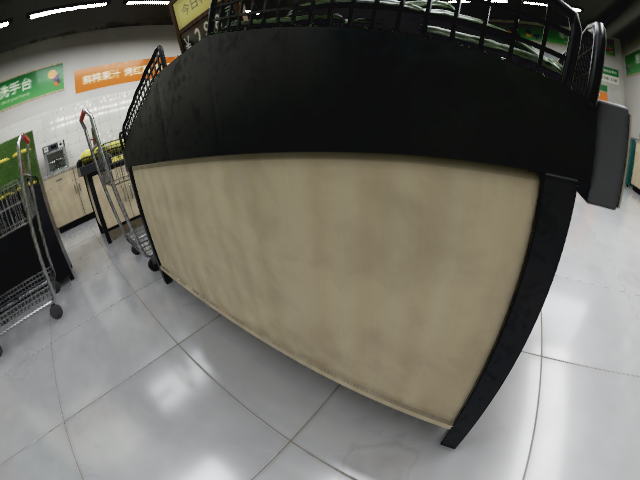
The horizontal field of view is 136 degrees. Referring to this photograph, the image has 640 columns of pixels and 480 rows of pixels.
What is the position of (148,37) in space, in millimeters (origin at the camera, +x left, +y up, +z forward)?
(3151, 3720, 3263)

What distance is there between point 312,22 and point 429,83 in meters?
0.225

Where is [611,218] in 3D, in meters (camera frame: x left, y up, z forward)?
(-2.752, 0.203, 1.473)

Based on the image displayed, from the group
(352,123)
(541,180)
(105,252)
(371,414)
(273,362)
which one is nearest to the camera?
(541,180)

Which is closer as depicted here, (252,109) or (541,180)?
(541,180)

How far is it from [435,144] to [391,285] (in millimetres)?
231

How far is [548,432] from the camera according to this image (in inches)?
16.26

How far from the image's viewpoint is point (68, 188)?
2573 millimetres

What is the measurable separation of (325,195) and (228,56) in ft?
1.085

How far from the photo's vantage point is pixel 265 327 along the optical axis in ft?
2.487

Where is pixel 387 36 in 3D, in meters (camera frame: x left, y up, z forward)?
(-0.081, 0.244, 0.253)

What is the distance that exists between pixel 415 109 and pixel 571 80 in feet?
0.642

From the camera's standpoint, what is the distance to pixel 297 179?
1.473 feet

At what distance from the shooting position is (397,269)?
40.1cm

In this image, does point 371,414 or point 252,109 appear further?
point 371,414

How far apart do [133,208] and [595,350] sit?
326.2 cm

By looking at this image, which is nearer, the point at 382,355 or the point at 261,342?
the point at 382,355

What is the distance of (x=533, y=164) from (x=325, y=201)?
0.307 meters

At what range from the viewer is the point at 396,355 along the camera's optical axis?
47.8cm

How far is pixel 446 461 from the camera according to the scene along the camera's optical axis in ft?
1.486

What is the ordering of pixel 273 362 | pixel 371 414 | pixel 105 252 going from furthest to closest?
1. pixel 105 252
2. pixel 273 362
3. pixel 371 414

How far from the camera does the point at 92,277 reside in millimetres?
1437

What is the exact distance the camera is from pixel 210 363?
828 millimetres
